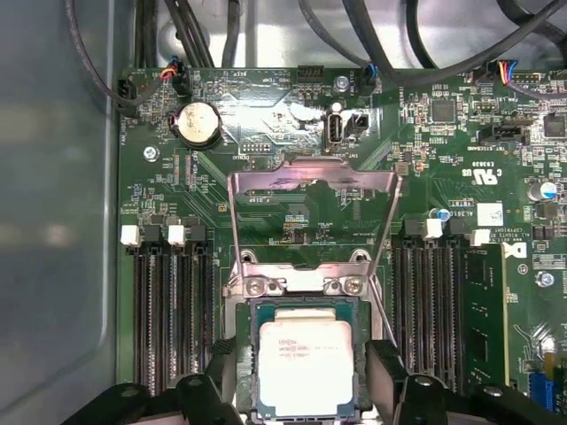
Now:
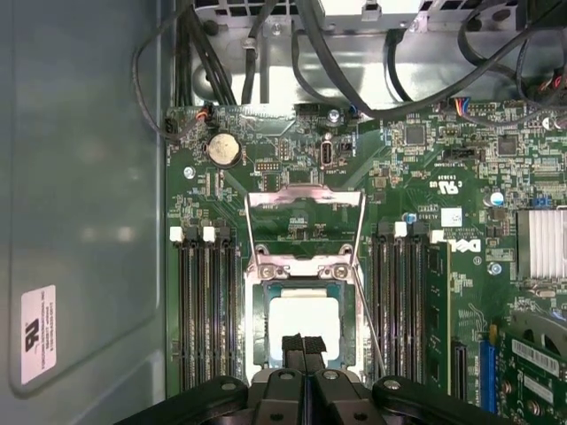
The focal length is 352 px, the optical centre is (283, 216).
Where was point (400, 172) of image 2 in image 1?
[426, 156]
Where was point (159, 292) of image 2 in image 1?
[105, 316]
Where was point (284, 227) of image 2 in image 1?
[278, 226]
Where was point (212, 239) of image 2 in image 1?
[180, 242]
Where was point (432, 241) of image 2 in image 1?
[475, 243]
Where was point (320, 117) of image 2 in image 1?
[324, 85]
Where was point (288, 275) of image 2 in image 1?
[284, 291]
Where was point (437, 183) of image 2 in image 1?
[471, 171]
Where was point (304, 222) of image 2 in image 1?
[304, 221]
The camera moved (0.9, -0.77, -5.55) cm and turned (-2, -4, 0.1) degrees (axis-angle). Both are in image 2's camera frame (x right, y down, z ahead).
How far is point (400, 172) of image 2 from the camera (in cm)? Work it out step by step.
Match in image 1: (426, 156)
Lens distortion: small
Without the rotation = (426, 156) rotated by (2, 4, -0.1) degrees = (456, 141)
Shift in x = 456 - 400 = 56 px
Pixels from centre = 456 - 283 = 173 px
Depth = (focal length * move right - pixels from centre * move ahead) / shift = (352 * 0.9 - 173 * (-5.55)) / 56 = (316.8 - (-960.15)) / 56 = 1276.95 / 56 = 22.8 cm
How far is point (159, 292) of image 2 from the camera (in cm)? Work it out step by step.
Match in image 1: (105, 316)
Lens distortion: small
Without the rotation = (105, 316) rotated by (2, 4, -0.1) degrees = (136, 300)
Shift in x = 136 - 159 = -23 px
Pixels from centre = 136 - 283 = -147 px
Depth = (focal length * move right - pixels from centre * move ahead) / shift = (352 * 0.9 - (-147) * (-5.55)) / (-23) = (316.8 - 815.85) / (-23) = -499.05 / (-23) = 21.7 cm
